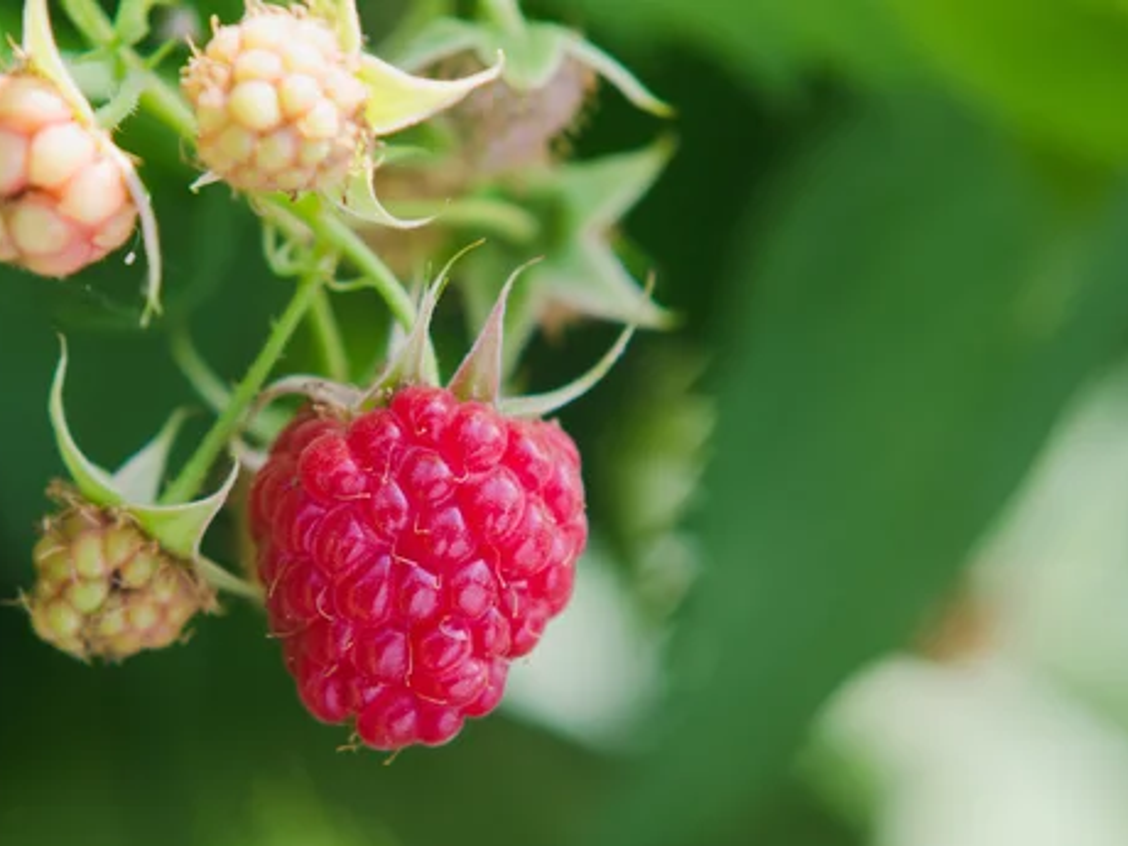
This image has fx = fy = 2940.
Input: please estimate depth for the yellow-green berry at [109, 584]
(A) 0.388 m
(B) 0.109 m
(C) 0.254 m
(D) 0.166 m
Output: (D)
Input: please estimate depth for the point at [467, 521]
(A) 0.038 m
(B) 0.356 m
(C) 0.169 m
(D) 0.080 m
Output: (C)
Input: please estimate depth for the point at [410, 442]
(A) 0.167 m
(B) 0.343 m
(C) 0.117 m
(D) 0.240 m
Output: (A)
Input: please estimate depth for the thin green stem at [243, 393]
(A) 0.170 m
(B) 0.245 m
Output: (A)
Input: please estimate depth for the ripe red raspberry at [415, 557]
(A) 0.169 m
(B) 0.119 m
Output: (A)
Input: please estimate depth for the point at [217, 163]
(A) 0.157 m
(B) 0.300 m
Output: (A)
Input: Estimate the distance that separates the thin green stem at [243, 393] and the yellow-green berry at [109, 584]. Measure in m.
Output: 0.014 m
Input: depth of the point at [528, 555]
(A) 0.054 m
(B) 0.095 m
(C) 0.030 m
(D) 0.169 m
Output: (D)
